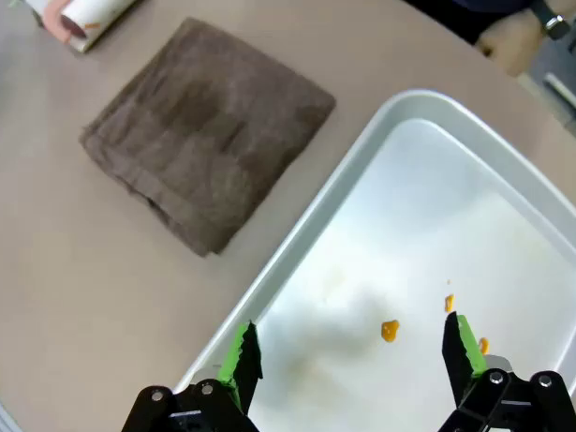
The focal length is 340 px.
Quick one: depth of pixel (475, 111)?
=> about 10.6 in
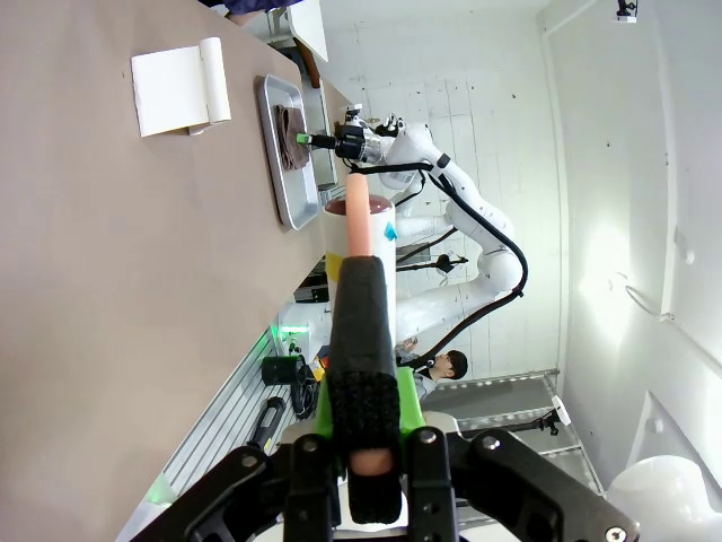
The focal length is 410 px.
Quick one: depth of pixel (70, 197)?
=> about 11.5 in
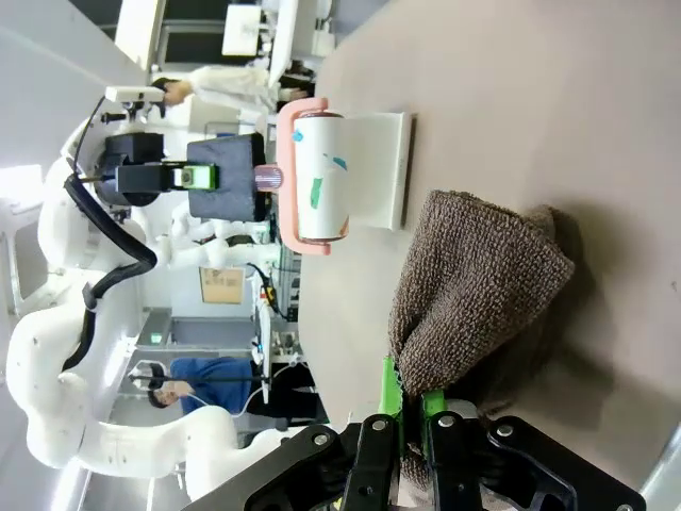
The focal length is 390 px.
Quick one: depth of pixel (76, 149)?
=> about 13.9 in
